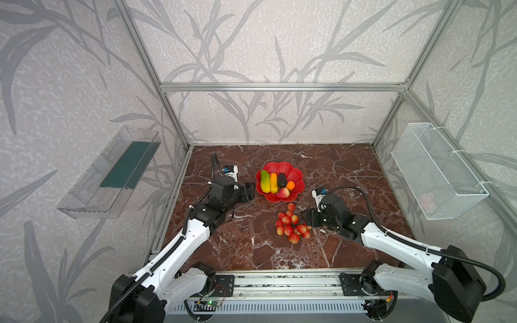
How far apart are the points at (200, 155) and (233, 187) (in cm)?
64.6
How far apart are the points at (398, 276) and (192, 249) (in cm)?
58.1
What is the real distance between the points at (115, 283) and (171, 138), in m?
0.849
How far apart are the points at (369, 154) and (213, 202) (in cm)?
98.5
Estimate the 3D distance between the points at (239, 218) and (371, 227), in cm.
57.1
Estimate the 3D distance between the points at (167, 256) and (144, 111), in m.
0.707
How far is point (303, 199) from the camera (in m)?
0.997
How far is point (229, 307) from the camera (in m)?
0.715
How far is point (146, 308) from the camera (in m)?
0.374
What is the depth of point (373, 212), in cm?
95.7
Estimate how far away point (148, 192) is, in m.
0.920
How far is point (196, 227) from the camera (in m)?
0.524
